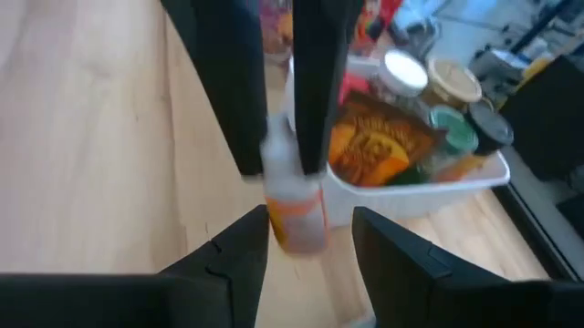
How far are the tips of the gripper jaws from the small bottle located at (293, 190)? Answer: About 0.025 meters.
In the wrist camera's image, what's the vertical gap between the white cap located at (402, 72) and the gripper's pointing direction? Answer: Roughly 0.041 meters up.
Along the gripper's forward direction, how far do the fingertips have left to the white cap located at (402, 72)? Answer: Roughly 0.179 meters ahead of the tips.
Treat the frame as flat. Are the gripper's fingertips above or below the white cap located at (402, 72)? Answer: The gripper's fingertips appear below the white cap located at (402, 72) in the frame.
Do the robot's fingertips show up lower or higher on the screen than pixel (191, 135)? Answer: The robot's fingertips are lower in the photo.
